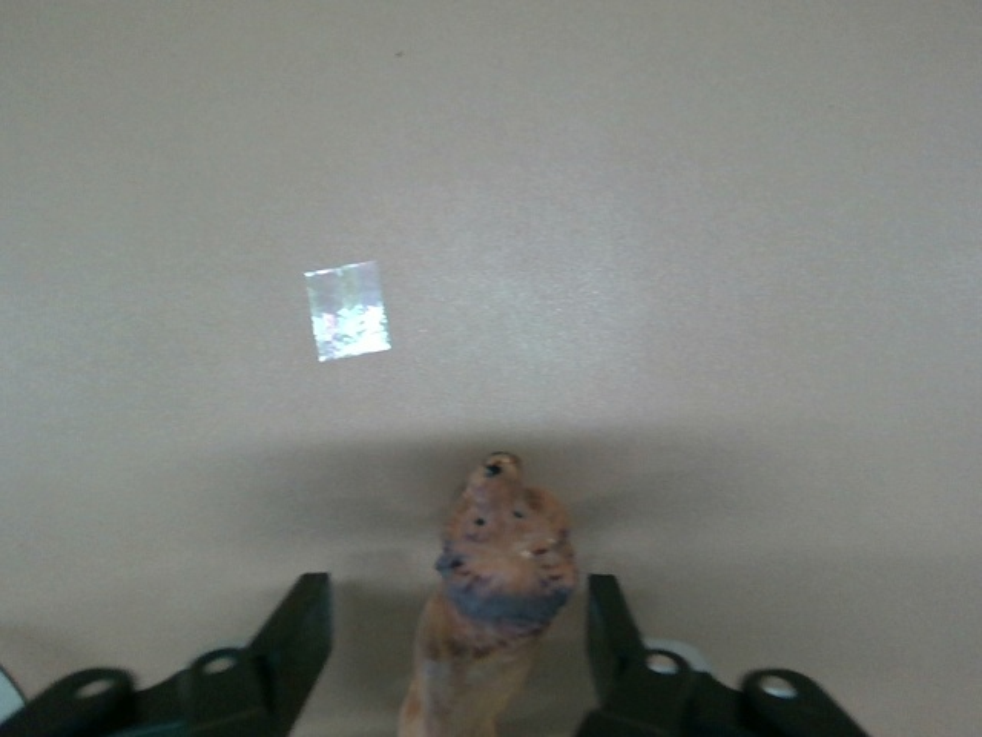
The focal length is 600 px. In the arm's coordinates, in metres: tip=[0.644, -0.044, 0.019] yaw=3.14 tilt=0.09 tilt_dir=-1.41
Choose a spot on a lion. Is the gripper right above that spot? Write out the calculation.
Lion: at (494, 591)
Where the gripper would land: (458, 600)
Offset right in the image ≈ 0.011 m
Offset up in the image ≈ 0.013 m
Image right, in the arm's axes = (cos(yaw), sin(yaw)) = (cos(3.14), sin(3.14)) = (-1.000, 0.002)
Image up, in the arm's axes = (-sin(yaw), cos(yaw)) = (-0.002, -1.000)
Move = offset right · image right + offset up · image up = 0.011 · (-1.000, 0.002) + 0.013 · (-0.002, -1.000) = (-0.011, -0.013) m
Goal = tip + move = (0.644, -0.044) + (-0.011, -0.013) = (0.633, -0.057) m
Length of the move = √((-0.011)² + (-0.013)²) = 0.017 m
Lined up (within 0.02 m)? 0.017 < 0.02, so yes
